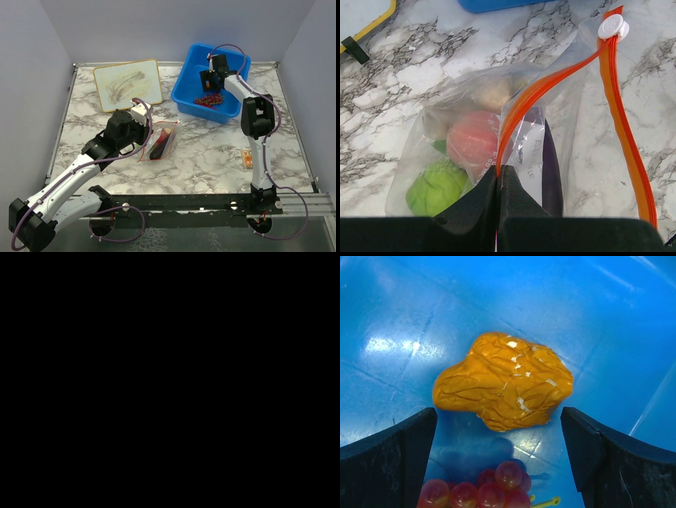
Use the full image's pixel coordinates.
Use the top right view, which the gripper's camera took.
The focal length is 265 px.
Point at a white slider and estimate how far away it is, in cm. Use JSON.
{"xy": [613, 28], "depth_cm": 14.9}
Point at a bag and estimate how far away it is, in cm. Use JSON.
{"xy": [466, 98], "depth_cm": 33.2}
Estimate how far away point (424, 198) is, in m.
0.274
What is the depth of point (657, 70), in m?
0.388
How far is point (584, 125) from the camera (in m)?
0.354
